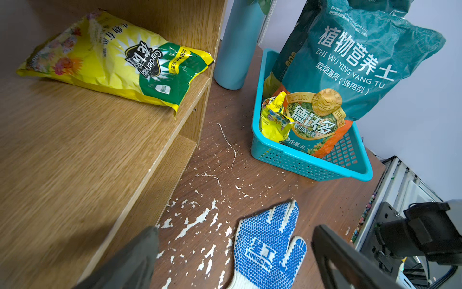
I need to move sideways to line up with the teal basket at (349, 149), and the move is 27.5 cm right.
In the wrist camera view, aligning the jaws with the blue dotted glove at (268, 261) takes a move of 6.1 cm right and 20.5 cm down.
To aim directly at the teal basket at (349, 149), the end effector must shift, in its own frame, down.
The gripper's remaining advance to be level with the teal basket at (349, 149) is 27.3 cm.
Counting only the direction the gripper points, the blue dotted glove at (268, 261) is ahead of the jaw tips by 9.8 cm.
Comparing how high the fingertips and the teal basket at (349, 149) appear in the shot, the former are lower.
